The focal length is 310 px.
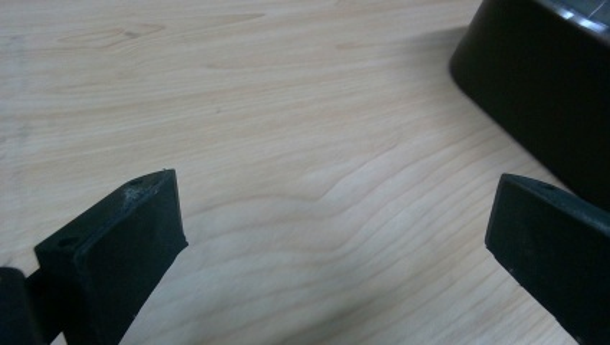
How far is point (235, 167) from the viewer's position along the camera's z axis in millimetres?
151

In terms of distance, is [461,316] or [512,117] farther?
[512,117]

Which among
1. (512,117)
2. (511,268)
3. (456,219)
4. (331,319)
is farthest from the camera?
(512,117)

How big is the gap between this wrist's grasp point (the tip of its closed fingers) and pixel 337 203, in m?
0.03

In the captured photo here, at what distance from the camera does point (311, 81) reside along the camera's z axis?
0.644 feet

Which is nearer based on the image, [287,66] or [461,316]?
[461,316]

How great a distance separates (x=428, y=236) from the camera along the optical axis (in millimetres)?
142

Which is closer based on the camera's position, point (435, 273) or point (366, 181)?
point (435, 273)

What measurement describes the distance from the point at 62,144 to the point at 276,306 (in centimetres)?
12.6

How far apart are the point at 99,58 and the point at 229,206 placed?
0.13 m

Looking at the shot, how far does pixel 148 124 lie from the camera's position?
0.16m

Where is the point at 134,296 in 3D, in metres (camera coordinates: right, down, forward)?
(-0.038, 0.027, 0.069)

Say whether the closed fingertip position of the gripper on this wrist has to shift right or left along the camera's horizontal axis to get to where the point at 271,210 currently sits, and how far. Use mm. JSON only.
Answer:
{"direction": "left", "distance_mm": 25}

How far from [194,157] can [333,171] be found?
6.8cm

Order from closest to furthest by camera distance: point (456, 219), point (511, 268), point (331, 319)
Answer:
1. point (511, 268)
2. point (331, 319)
3. point (456, 219)

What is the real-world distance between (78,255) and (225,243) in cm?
7.7

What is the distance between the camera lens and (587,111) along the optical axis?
0.15m

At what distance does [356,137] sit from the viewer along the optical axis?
0.566 ft

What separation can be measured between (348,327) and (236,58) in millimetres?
168

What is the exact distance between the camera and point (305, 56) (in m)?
0.21

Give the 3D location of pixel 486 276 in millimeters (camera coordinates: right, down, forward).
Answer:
(79, 45, 134)

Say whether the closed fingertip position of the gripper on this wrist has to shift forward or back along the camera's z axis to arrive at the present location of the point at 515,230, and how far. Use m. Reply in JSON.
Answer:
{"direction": "back", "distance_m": 0.033}

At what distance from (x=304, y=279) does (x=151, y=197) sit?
7.2 cm

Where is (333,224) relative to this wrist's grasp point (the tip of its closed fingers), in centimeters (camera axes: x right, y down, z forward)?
(0.3, 1.6, 2.6)

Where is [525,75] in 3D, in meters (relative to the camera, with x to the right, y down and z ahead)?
(0.121, -0.053, 0.169)

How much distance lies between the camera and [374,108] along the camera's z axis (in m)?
0.19

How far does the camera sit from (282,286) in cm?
12.2
